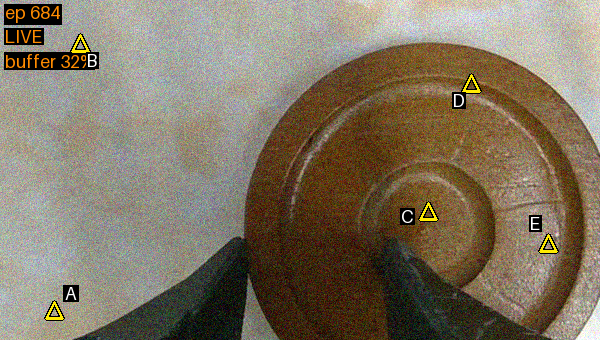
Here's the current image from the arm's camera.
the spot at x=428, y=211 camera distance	15cm
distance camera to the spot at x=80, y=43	16cm
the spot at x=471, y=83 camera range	14cm
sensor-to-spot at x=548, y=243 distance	14cm
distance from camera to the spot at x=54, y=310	16cm
